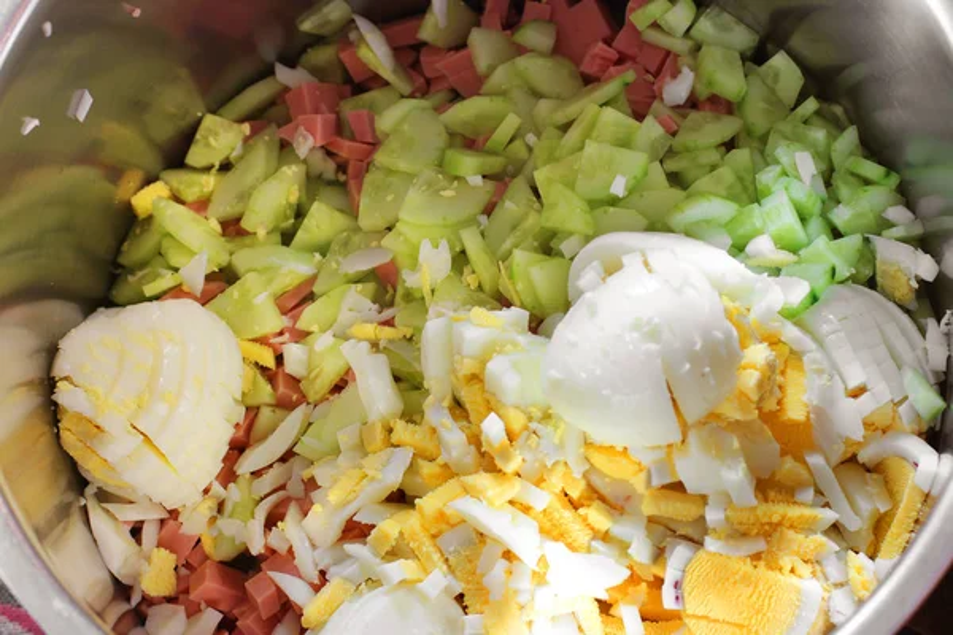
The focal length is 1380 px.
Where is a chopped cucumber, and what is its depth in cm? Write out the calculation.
Pixel: (443, 200)
Endpoints: (401, 207), (491, 196)
Span in the image = √((491 - 401)² + (207 - 196)²) = 91 px
Real span ≈ 2.2 cm
Distance = focal length · real span / span in the image = 1380 · 2.2 / 91 = 33.4 cm
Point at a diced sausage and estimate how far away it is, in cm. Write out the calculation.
Pixel: (218, 586)
Endpoints: (189, 578), (245, 596)
Span in the image = √((245 - 189)² + (596 - 578)²) = 59 px
Real span ≈ 1.3 cm
Distance = focal length · real span / span in the image = 1380 · 1.3 / 59 = 30.4 cm
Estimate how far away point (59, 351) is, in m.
0.322
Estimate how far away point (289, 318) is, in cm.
33.6
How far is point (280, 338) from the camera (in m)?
0.334
